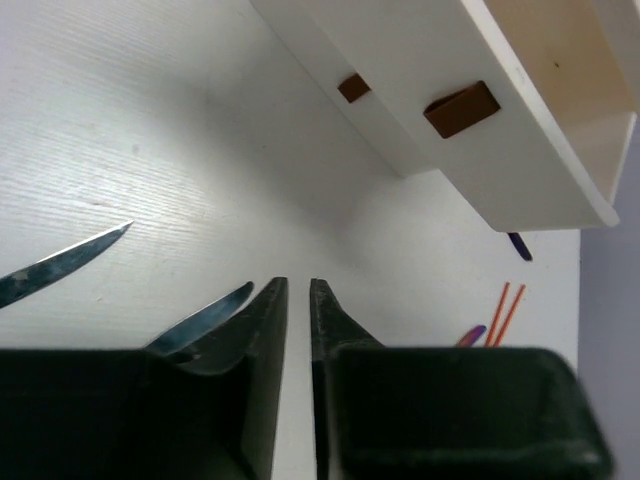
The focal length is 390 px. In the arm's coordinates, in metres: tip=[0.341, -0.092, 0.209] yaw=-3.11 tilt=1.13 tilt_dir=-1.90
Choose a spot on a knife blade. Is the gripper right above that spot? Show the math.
Knife blade: at (205, 317)
Spot straight below the gripper: (157, 290)
Gap right in the picture ≈ 0.040 m
Gap up in the picture ≈ -0.022 m
Picture right, in the arm's axes = (cos(yaw), sin(yaw)) = (cos(-3.11), sin(-3.11)) = (-1.000, -0.032)
Picture up, in the arm's axes = (-sin(yaw), cos(yaw)) = (0.032, -1.000)
Move = gap right * picture right + gap up * picture up = 0.040 * (-1.000, -0.032) + (-0.022) * (0.032, -1.000) = (-0.041, 0.021) m
Target = tip + move = (0.341, -0.092) + (-0.041, 0.021) = (0.300, -0.071) m
Length of the move = sqrt((-0.041)^2 + 0.021^2) = 0.046 m
Lined up (within 0.02 m)? 0.046 >= 0.02, so no
